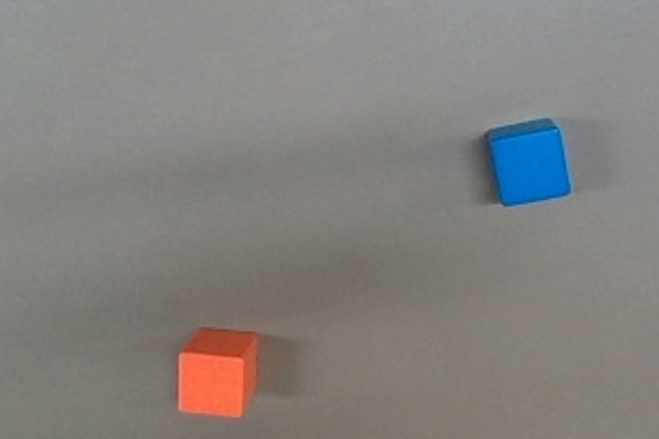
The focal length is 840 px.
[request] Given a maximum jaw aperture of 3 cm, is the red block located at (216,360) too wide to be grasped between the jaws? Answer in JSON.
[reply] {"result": true}
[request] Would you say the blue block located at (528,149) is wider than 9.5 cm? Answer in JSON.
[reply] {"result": false}
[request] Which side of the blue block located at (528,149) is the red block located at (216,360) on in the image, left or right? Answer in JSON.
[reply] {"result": "left"}
